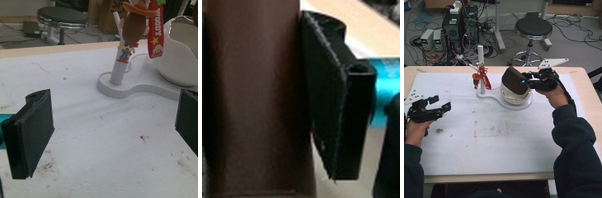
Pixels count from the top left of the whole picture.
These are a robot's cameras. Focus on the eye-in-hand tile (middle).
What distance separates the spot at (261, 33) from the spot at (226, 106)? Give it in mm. I'd say 22 millimeters.
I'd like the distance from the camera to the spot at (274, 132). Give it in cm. The camera is 9.6 centimeters from the spot at (274, 132).
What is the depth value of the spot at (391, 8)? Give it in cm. The spot at (391, 8) sits about 157.7 centimeters away.
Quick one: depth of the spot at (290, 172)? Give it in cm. Approximately 9.4 centimeters.
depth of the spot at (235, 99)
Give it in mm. The camera is 97 millimeters from the spot at (235, 99).
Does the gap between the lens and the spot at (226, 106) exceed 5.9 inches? No
